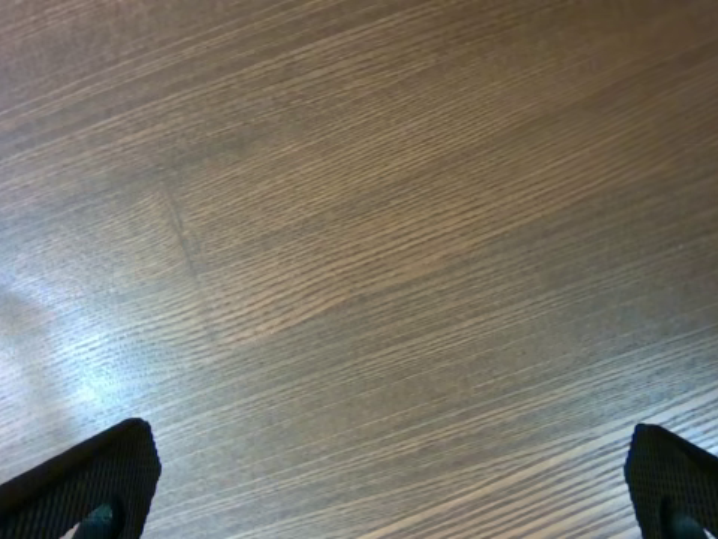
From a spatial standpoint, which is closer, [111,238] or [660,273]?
[660,273]

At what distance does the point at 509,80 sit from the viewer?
26.2cm

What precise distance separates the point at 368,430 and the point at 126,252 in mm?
165

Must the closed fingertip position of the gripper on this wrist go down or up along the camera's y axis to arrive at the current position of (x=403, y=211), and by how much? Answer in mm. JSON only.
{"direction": "up", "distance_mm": 66}

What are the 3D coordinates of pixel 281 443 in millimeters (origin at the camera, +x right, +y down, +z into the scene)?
(-41, 94, 266)

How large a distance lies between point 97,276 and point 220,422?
106mm

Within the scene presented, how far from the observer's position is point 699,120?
25.2 centimetres

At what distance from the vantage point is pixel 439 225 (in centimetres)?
26.2

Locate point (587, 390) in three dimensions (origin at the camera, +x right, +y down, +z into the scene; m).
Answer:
(0.123, 0.065, 0.252)

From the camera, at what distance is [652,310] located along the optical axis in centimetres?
25.1

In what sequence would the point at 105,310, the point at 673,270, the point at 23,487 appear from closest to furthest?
the point at 23,487
the point at 673,270
the point at 105,310

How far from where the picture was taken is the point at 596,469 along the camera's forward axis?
0.25m

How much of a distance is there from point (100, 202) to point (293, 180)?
0.11 m

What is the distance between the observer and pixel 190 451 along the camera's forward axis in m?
0.27

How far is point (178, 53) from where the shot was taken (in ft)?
0.91

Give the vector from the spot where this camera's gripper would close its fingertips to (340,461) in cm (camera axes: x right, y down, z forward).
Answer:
(-1.6, 6.9, 16.8)

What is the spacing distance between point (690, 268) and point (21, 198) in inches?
14.62

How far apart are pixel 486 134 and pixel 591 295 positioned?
0.344ft

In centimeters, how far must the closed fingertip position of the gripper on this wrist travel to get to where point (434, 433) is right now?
17.6

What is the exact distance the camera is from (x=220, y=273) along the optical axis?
271 mm

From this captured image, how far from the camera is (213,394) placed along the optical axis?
0.884ft

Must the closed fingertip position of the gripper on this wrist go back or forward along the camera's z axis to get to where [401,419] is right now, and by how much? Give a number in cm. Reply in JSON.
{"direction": "forward", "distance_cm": 16.6}

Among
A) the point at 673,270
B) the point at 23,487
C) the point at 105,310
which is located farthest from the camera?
the point at 105,310

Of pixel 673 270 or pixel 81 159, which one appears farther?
pixel 81 159

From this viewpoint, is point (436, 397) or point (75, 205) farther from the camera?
point (75, 205)

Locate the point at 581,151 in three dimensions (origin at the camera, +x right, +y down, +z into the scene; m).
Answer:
(0.122, -0.064, 0.257)

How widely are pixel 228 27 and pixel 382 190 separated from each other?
0.13m
